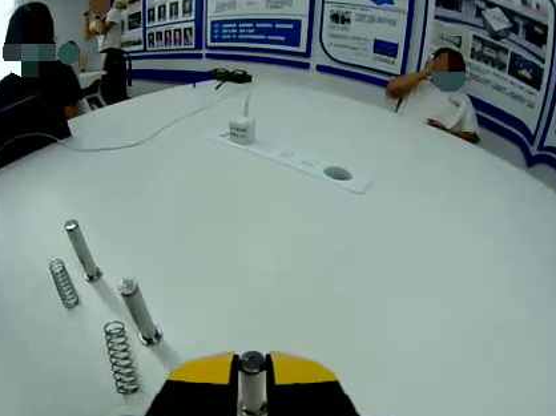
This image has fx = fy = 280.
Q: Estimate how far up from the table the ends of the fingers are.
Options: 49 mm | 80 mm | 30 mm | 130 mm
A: 49 mm
